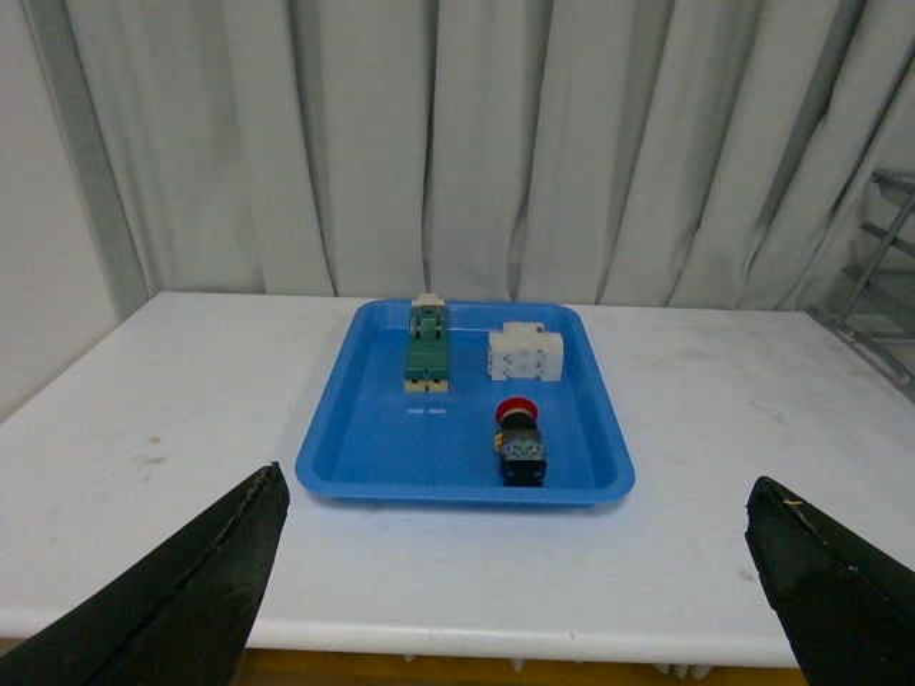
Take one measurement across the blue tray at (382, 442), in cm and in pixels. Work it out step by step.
True size ≈ 25.9 cm
Opposite edges: (322, 399), (611, 406)
Apparent size = √((611 − 322)² + (406 − 399)²) = 289 px
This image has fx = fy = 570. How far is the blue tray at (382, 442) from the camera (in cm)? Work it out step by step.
Depth = focal length × true size ÷ apparent size = 570 × 25.9 ÷ 289 = 51.1 cm
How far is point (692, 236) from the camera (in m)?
0.704
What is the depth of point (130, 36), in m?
0.600
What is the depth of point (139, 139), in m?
0.661
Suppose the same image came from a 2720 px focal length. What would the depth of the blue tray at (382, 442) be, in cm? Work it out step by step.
Depth = focal length × true size ÷ apparent size = 2720 × 25.9 ÷ 289 = 243.8 cm
